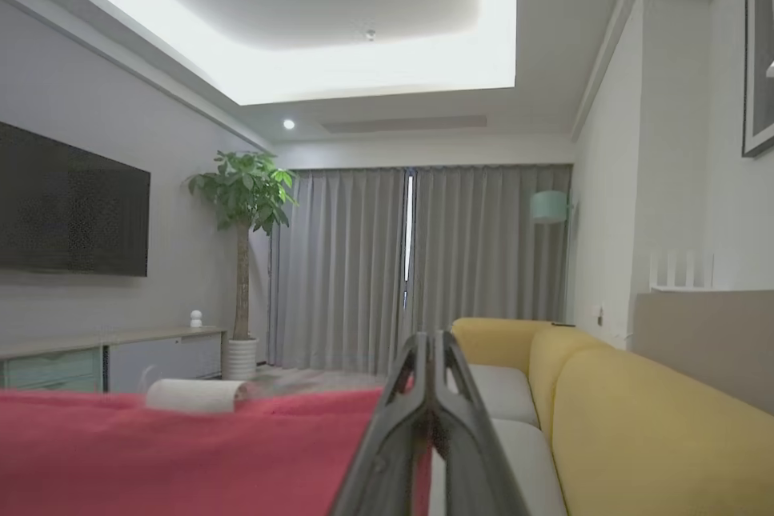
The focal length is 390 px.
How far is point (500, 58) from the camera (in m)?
2.644
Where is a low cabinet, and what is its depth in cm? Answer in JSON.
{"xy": [74, 357], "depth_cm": 194.6}
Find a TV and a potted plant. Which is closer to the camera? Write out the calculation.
TV: pixel (26, 200), depth: about 188.1 cm
Potted plant: pixel (242, 194), depth: about 309.7 cm
Depths: 188.1 < 309.7
Answer: TV
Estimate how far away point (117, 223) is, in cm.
237.1
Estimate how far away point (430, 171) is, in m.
3.701
